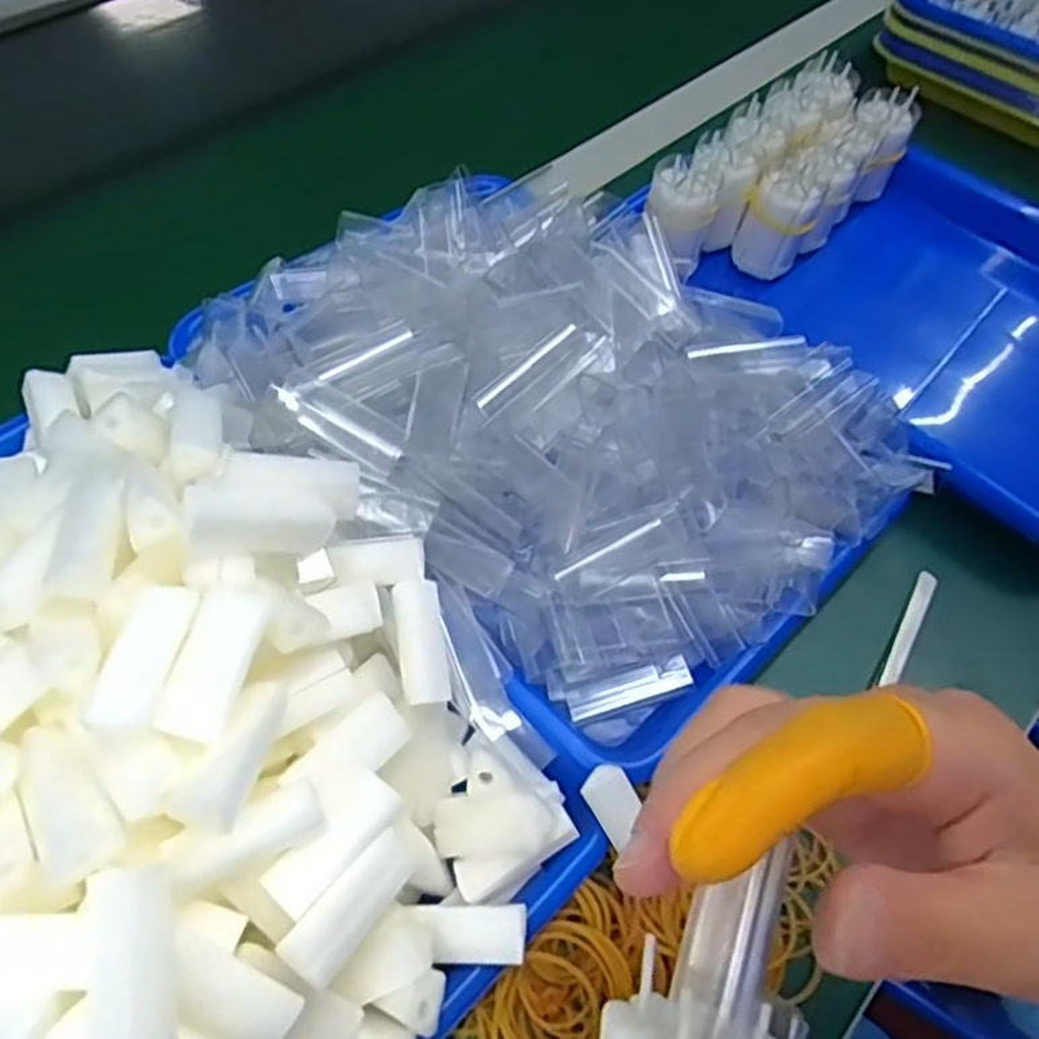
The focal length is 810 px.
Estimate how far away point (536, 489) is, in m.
0.340
